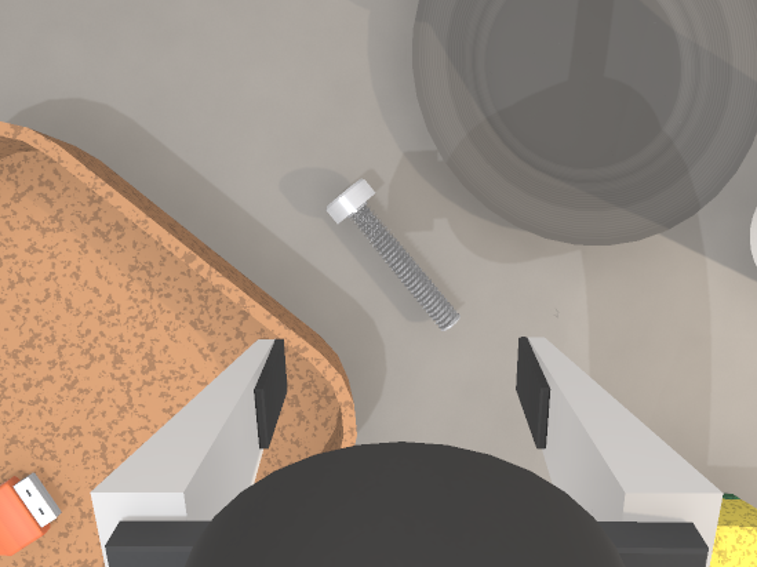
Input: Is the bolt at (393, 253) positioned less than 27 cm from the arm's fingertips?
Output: yes
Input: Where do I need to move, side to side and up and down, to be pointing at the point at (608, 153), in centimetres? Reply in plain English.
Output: I'd say 10.4 cm to the right and 3.2 cm up.
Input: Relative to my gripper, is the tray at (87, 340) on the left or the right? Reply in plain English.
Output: For the tray at (87, 340), it's left.
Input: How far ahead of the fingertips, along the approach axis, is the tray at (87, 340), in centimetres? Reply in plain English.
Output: It's 10.0 cm.
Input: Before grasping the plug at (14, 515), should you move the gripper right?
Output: no
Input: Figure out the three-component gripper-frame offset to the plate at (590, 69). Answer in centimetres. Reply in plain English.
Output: Estimate: 9.4 cm to the right, 7.2 cm up and 16.8 cm forward.
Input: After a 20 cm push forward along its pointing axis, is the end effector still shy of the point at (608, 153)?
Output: no
